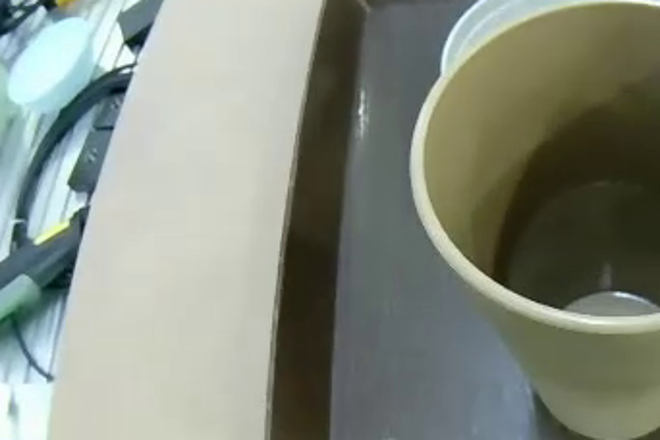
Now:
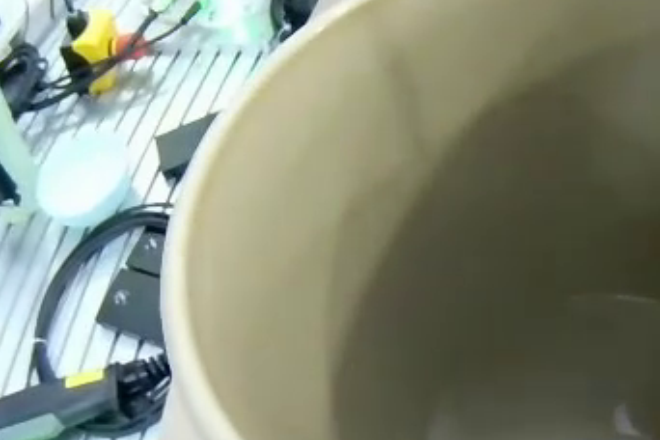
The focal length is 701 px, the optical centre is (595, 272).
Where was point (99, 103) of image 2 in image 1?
[66, 10]
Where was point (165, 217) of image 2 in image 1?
[128, 75]
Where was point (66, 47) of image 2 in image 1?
out of view
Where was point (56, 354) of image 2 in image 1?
[36, 227]
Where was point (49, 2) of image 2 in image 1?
out of view
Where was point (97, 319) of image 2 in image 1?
[70, 184]
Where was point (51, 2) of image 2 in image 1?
out of view
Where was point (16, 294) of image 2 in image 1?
out of view
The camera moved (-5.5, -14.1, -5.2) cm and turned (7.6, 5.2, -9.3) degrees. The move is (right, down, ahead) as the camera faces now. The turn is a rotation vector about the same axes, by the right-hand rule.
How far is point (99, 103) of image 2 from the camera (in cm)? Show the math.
Same point in image 1: (66, 10)
Lens distortion: too large to triangulate
Depth: about 68.9 cm
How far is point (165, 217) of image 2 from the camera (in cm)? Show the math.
Same point in image 1: (128, 75)
Lens distortion: too large to triangulate
Depth: about 59.1 cm
